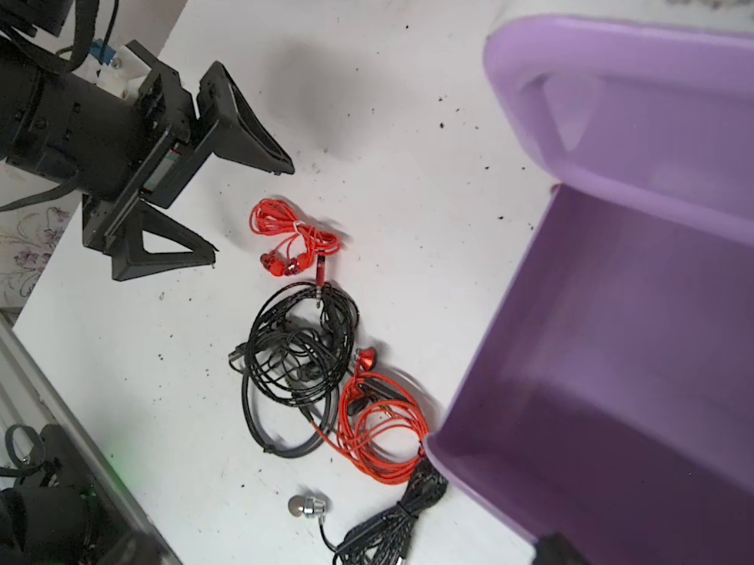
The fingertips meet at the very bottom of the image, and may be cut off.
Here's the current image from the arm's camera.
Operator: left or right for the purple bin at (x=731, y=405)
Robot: right
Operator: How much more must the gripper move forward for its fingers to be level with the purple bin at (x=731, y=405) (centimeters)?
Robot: 7.9 centimeters
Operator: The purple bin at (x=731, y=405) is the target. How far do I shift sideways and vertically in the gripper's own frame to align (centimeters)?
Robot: 13.6 centimeters to the right, 3.2 centimeters down
